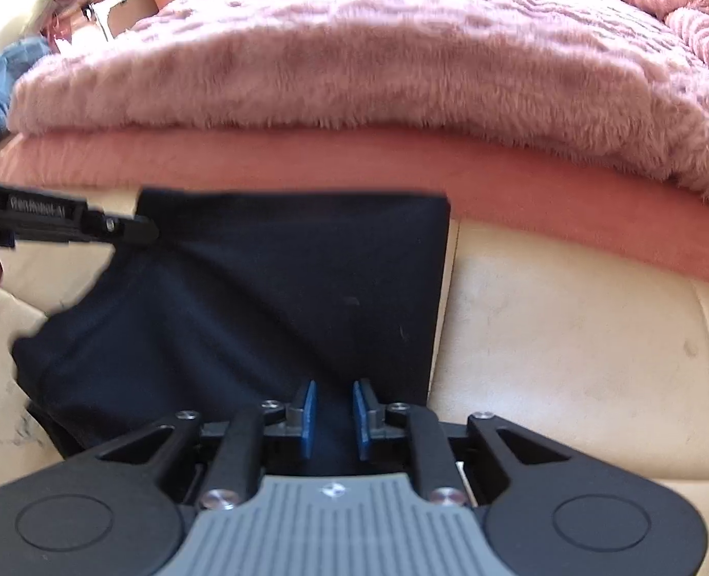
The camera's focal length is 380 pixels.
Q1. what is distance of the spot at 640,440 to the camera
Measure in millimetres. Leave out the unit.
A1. 143

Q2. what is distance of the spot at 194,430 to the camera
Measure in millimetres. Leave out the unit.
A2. 78

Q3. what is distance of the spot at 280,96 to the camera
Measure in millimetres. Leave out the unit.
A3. 290

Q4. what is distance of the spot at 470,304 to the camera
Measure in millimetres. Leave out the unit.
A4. 211

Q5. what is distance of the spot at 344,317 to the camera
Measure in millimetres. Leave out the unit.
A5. 177

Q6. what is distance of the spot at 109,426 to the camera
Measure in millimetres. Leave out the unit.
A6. 151

